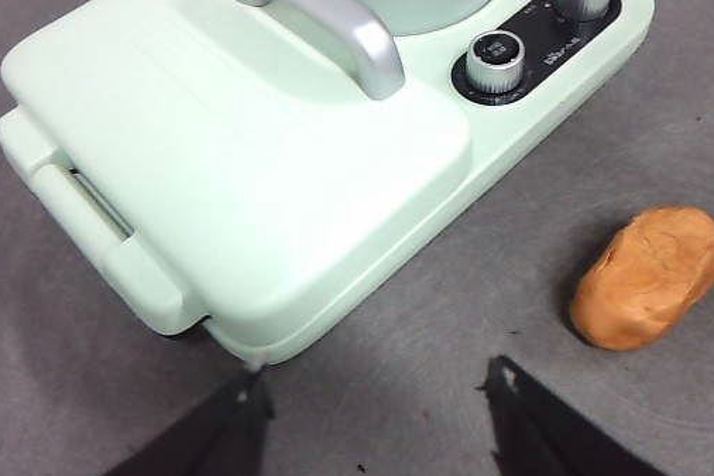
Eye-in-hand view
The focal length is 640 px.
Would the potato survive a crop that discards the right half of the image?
No

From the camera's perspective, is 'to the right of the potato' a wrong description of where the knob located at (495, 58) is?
Yes

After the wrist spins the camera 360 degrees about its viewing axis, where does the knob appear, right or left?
Right

